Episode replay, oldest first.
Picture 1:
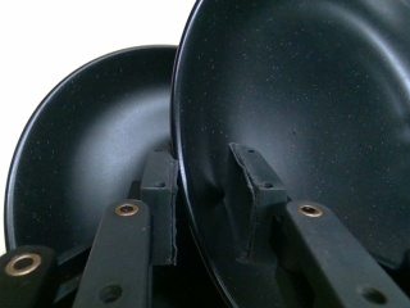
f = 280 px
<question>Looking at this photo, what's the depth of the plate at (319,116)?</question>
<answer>17.1 cm</answer>
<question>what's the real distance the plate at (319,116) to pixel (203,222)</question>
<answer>11.3 cm</answer>
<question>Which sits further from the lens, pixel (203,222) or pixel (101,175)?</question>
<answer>Pixel (101,175)</answer>
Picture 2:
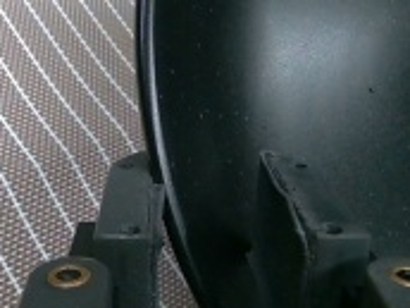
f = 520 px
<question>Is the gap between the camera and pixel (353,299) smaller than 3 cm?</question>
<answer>No</answer>
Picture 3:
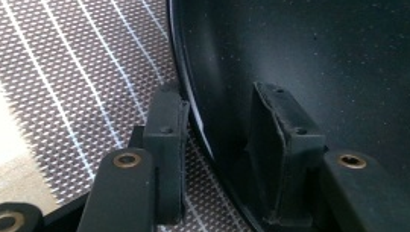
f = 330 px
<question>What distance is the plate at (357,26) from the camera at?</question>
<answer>16.3 cm</answer>
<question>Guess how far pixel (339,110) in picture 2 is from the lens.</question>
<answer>14.8 cm</answer>
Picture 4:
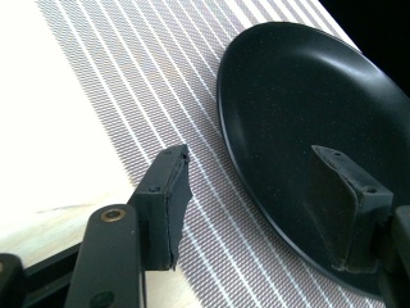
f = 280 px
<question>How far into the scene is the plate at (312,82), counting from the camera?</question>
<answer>23.4 cm</answer>
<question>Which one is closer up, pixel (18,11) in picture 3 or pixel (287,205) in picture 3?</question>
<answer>Pixel (287,205) in picture 3</answer>
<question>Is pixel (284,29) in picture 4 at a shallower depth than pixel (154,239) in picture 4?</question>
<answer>No</answer>
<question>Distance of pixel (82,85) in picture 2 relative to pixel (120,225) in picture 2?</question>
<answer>13.9 cm</answer>
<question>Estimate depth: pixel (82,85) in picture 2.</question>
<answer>20.6 cm</answer>
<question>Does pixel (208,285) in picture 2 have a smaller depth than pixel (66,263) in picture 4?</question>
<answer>No</answer>
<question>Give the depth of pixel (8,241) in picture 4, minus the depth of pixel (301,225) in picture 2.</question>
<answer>3.8 cm</answer>
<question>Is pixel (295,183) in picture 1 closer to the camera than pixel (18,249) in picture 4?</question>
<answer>No</answer>
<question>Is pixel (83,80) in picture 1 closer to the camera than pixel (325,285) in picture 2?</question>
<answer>No</answer>
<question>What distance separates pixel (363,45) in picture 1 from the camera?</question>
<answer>18.8 cm</answer>
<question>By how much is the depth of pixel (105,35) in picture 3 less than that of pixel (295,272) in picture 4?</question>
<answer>3.0 cm</answer>
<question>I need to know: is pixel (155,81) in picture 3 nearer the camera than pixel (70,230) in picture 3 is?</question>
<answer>No</answer>
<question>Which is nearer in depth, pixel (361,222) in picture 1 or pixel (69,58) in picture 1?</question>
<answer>Pixel (361,222) in picture 1</answer>
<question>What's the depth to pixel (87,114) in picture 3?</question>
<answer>11.4 cm</answer>
